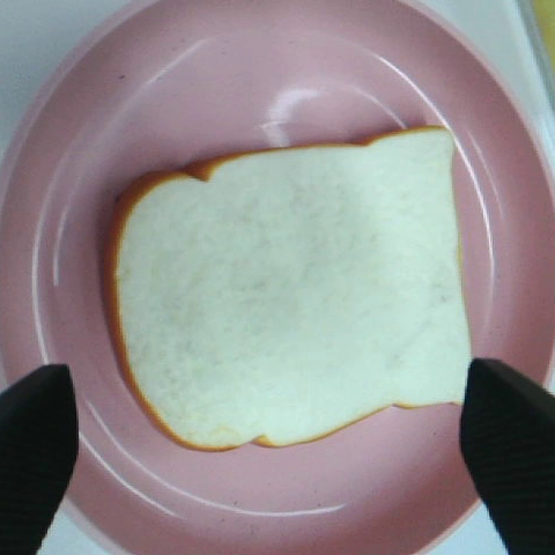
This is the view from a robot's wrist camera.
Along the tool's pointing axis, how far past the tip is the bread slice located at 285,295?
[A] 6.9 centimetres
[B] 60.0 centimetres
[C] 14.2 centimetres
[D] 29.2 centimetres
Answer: A
